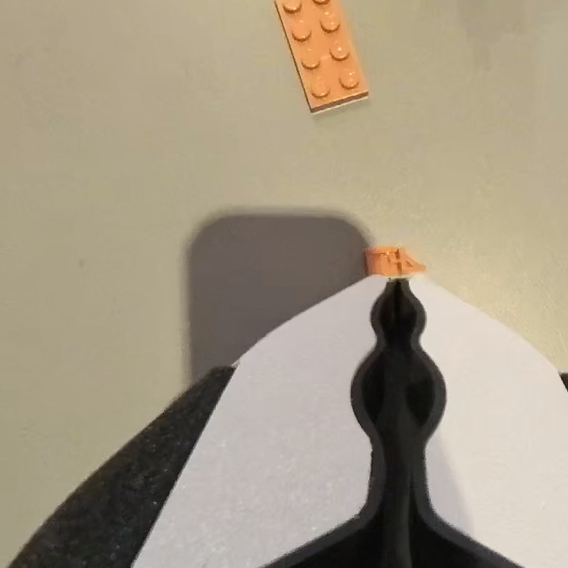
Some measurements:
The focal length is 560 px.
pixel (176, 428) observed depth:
9cm
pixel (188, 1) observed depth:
16cm
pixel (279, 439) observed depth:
8cm
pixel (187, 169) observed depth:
16cm
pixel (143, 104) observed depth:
16cm
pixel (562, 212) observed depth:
14cm
